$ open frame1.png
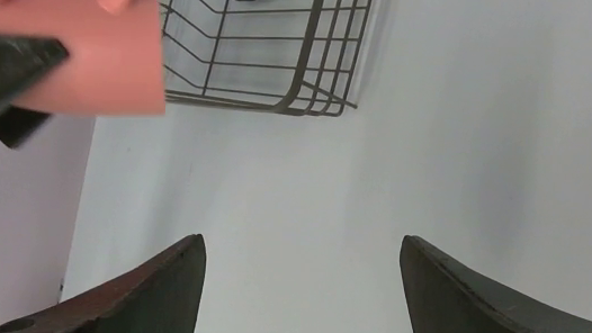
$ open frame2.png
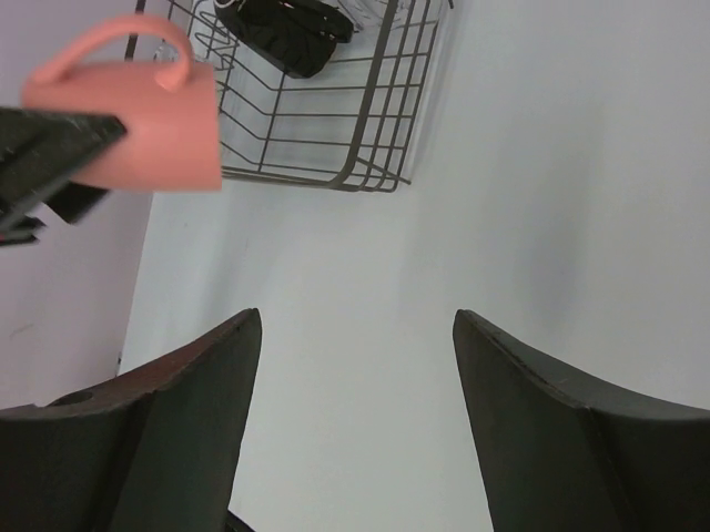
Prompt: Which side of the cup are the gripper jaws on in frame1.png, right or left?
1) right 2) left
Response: 1)

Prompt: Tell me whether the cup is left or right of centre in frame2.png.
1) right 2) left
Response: 2)

